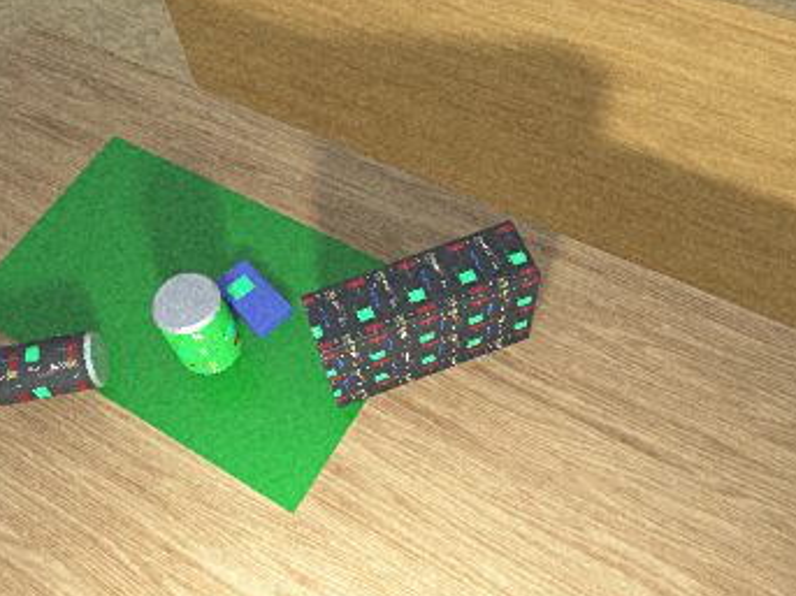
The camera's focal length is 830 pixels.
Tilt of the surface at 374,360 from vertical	0 deg
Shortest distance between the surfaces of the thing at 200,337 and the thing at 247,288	1.1 cm
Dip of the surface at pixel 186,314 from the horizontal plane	1 deg
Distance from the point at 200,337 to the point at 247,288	12.4 cm
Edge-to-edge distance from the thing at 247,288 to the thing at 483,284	6.4 cm
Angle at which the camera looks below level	61 deg
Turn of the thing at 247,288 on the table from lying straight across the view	48 deg
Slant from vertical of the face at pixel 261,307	90 deg
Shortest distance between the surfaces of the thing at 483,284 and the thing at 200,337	9.1 cm
